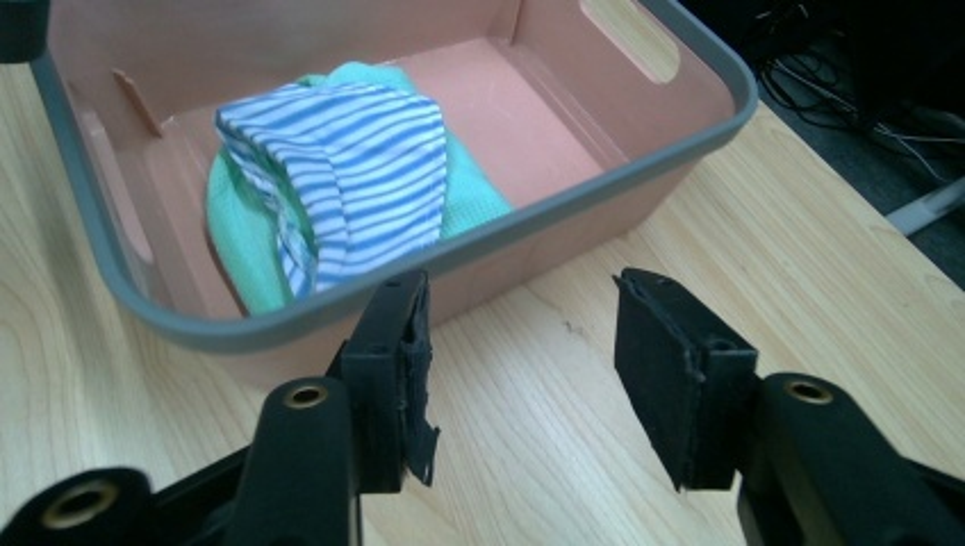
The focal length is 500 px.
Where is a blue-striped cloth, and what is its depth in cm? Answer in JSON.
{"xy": [340, 144], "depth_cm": 24.7}
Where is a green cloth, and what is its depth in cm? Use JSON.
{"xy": [240, 219], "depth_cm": 23.7}
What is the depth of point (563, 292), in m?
0.26
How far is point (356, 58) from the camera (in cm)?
30.9
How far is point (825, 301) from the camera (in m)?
0.29
